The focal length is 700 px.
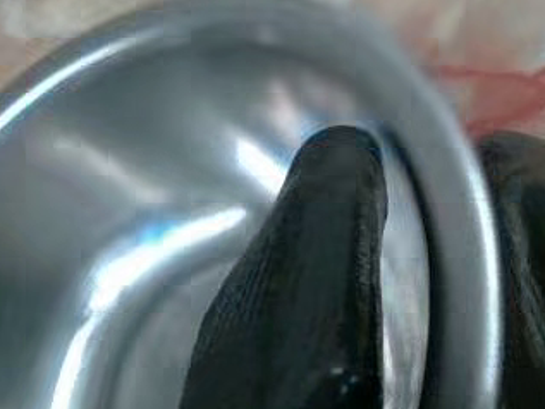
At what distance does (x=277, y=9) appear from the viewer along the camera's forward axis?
129 mm

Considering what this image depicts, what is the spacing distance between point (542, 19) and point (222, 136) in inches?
2.76

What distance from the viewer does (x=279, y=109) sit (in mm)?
137

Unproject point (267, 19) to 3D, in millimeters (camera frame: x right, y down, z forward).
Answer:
(-1, -35, 129)

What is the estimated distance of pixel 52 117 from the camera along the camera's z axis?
0.15 meters

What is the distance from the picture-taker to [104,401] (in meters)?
0.15

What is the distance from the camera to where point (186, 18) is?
0.14 metres

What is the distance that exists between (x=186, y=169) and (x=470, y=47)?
0.214ft

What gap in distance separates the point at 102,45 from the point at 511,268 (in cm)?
9.9

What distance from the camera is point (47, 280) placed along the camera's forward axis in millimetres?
154

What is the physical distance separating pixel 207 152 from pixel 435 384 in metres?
0.09

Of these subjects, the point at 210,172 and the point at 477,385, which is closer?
the point at 477,385

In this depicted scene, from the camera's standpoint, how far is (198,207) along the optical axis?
0.15 meters

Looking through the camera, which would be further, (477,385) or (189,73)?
(189,73)

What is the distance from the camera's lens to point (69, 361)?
0.505 ft

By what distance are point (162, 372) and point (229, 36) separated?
71 millimetres

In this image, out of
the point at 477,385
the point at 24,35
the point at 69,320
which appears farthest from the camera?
the point at 24,35

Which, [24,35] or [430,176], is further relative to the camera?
[24,35]

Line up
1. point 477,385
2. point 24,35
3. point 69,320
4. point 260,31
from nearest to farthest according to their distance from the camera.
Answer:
1. point 477,385
2. point 260,31
3. point 69,320
4. point 24,35

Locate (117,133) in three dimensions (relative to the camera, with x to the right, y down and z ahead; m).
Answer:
(-0.032, -0.015, 0.149)

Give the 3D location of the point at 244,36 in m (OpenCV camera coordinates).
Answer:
(-0.005, -0.032, 0.131)

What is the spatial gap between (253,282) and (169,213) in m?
0.09

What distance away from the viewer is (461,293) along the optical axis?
7.6 cm
